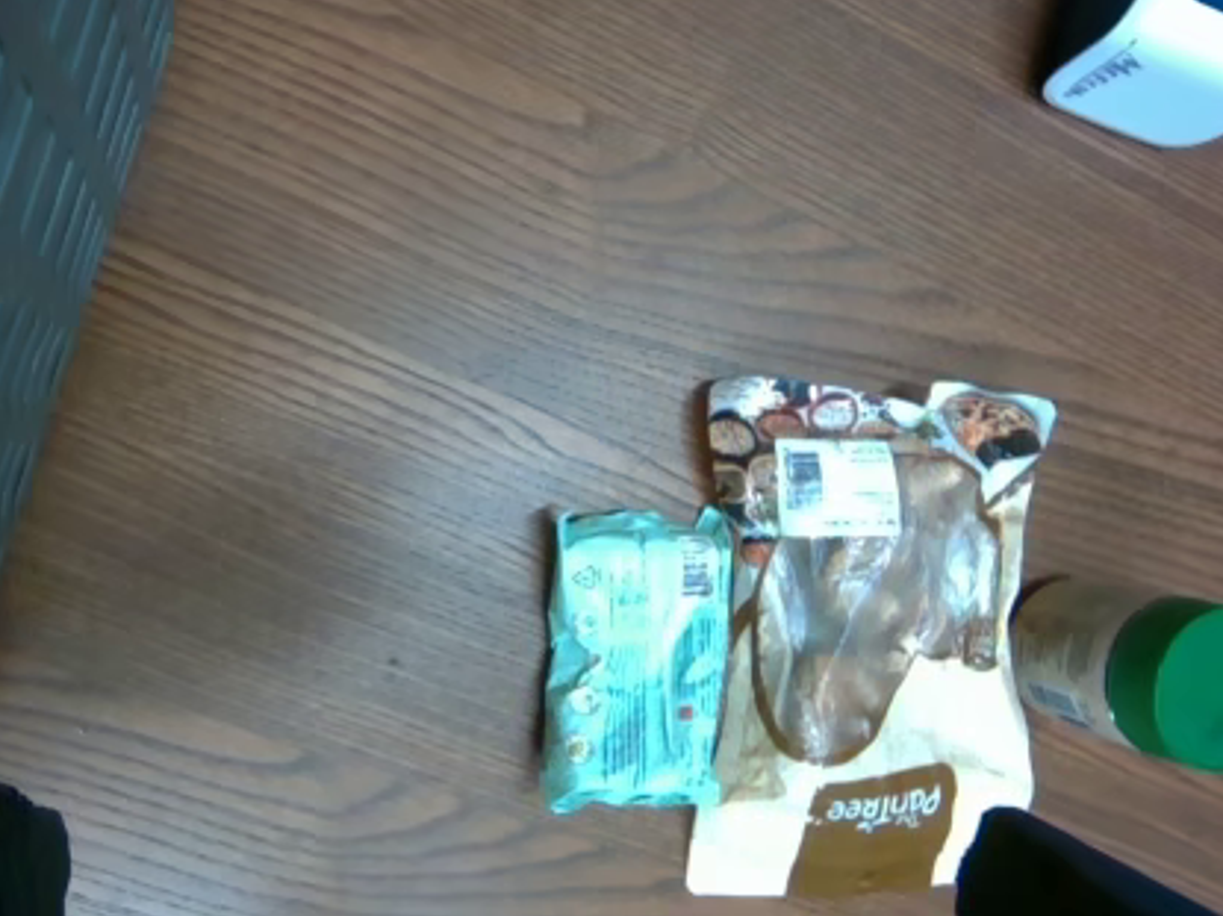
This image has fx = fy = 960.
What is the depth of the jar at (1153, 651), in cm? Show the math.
Actual span ~ 6.1 cm
Endpoints: (1134, 748), (1164, 597)
Span in the image = sqrt((1164 - 1134)**2 + (748 - 597)**2) = 154 px
Depth = focal length * actual span / span in the image = 960 * 6.1 / 154 = 38.0 cm
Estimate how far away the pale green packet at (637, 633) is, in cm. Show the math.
Actual span ~ 11.6 cm
Endpoints: (629, 806), (644, 512)
Span in the image = sqrt((644 - 629)**2 + (806 - 512)**2) = 294 px
Depth = focal length * actual span / span in the image = 960 * 11.6 / 294 = 37.9 cm
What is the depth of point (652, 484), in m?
0.41
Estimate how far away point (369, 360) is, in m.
0.38
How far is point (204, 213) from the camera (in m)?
0.36
